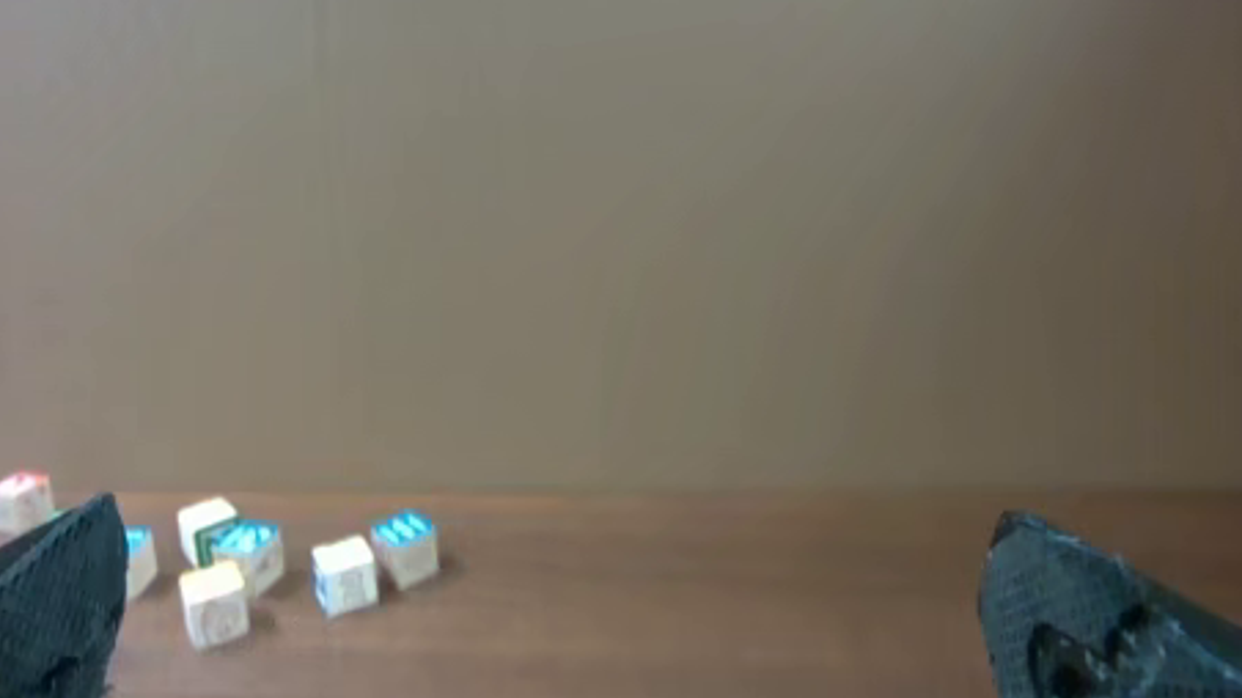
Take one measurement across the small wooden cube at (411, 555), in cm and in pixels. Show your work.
True size ≈ 4.1 cm
Edges: (395, 517), (422, 581)
Size in pixels = √((422 − 395)² + (581 − 517)²) = 69 px
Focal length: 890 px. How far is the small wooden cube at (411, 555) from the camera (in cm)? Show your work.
Depth = focal length × true size / size in pixels = 890 × 4.1 / 69 = 52.9 cm
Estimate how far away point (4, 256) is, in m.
0.66
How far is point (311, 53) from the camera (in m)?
0.60
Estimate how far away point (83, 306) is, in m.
0.66
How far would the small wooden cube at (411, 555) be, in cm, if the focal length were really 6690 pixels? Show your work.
Depth = focal length × true size / size in pixels = 6690 × 4.1 / 69 = 397.5 cm
